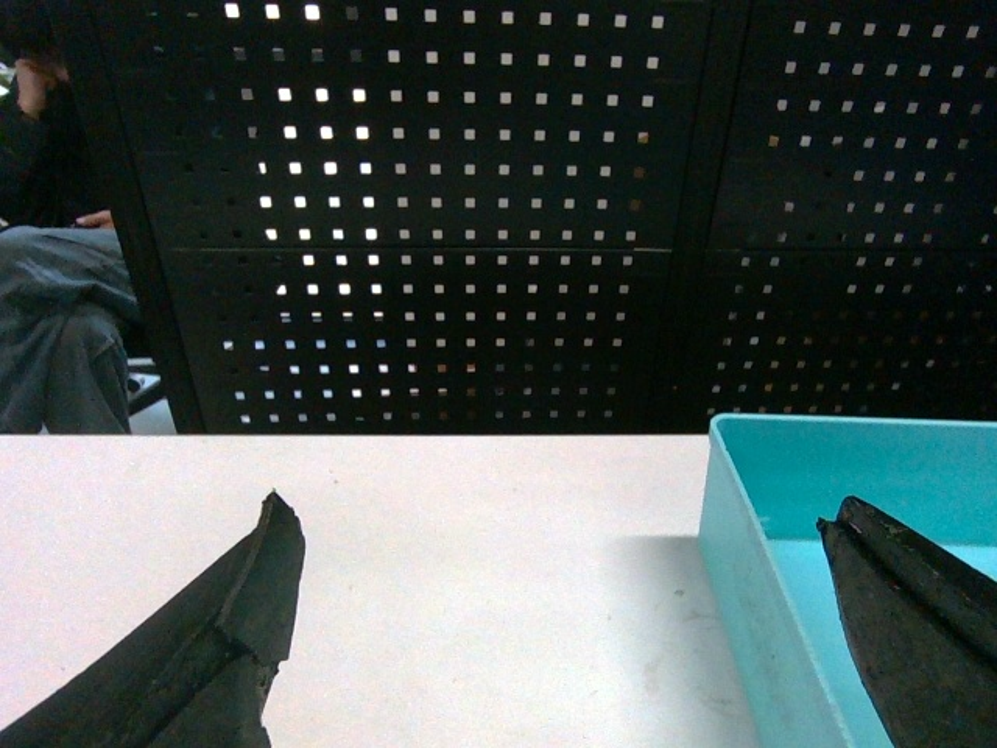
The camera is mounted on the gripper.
fingertips to the box (millimetres) = 226
